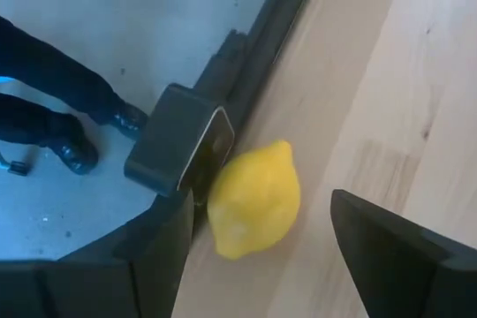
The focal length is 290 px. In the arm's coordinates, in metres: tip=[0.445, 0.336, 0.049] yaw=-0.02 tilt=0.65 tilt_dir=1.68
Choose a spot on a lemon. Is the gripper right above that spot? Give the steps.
Lemon: at (253, 199)
Going straight down, the gripper lands at: (266, 212)
Offset right in the image ≈ -0.005 m
Offset up in the image ≈ 0.006 m
Image right, in the arm's axes = (cos(yaw), sin(yaw)) = (cos(-0.02), sin(-0.02)) = (1.000, -0.020)
Image up, in the arm's axes = (-sin(yaw), cos(yaw)) = (0.020, 1.000)
Move = offset right * image right + offset up * image up = -0.005 * (1.000, -0.020) + 0.006 * (0.020, 1.000) = (-0.005, 0.006) m
New position = tip + move = (0.445, 0.336) + (-0.005, 0.006) = (0.440, 0.342) m
Distance to move = sqrt((-0.005)^2 + 0.006^2) = 0.008 m
Lined up (within 0.02 m)? 0.008 < 0.02, so yes
